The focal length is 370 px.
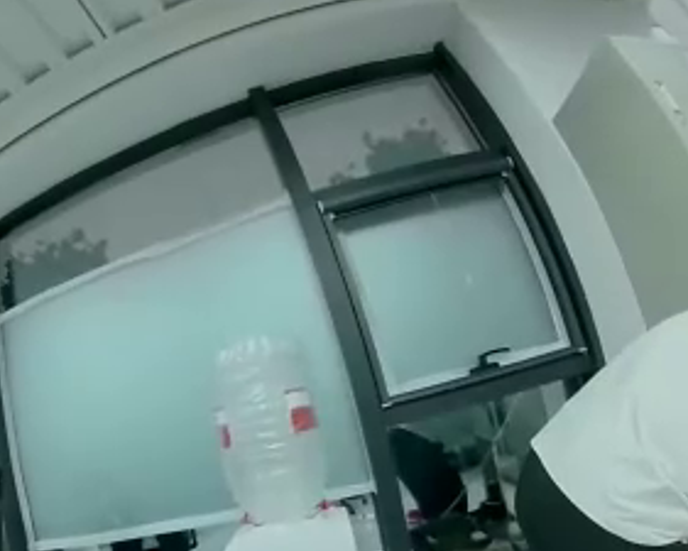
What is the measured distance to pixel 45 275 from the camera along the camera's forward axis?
4.835 ft

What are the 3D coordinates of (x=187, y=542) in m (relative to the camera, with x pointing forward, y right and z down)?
(1.108, -0.558, 1.043)

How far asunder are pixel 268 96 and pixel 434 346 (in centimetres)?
133.5

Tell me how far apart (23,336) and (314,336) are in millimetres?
1409

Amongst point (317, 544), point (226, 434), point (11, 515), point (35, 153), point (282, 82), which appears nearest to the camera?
point (317, 544)

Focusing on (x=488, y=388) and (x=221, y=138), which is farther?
(x=221, y=138)

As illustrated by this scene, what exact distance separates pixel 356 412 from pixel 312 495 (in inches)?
22.17

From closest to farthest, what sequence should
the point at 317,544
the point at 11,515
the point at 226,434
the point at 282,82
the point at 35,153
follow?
the point at 317,544, the point at 226,434, the point at 11,515, the point at 35,153, the point at 282,82

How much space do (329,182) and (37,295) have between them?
1.484 metres

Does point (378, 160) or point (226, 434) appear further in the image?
point (378, 160)

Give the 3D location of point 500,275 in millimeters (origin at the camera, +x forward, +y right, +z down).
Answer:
(1596, 632, -19)

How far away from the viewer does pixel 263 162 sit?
1.732 metres

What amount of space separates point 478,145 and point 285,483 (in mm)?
1728

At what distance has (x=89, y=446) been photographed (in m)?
1.173

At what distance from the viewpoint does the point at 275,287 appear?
1.495 m

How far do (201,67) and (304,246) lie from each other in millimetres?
901

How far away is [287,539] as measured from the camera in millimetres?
655

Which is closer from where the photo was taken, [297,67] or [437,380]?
[437,380]

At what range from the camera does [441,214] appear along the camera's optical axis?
1.670 meters

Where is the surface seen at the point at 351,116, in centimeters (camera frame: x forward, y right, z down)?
(187.3, 6.2, -75.8)

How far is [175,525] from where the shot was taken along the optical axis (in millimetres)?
1105

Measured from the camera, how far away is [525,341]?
1.504 metres

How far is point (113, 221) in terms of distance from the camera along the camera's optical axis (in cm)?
159.0
